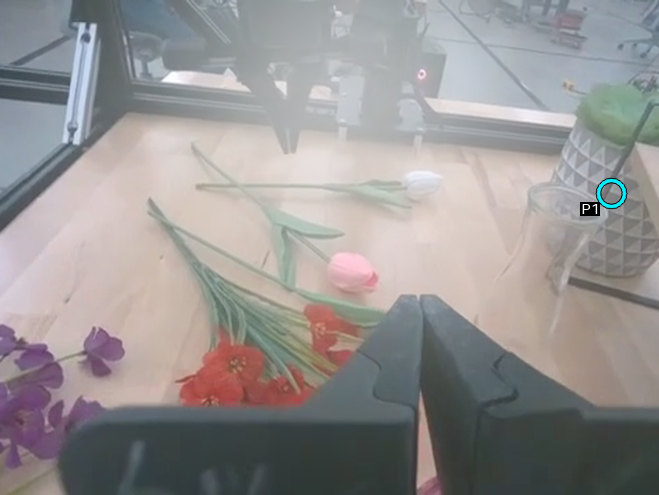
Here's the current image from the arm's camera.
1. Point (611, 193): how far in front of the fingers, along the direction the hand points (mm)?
293 mm along the approach axis.
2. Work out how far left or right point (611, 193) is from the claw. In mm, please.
201 mm right to line up with point (611, 193).
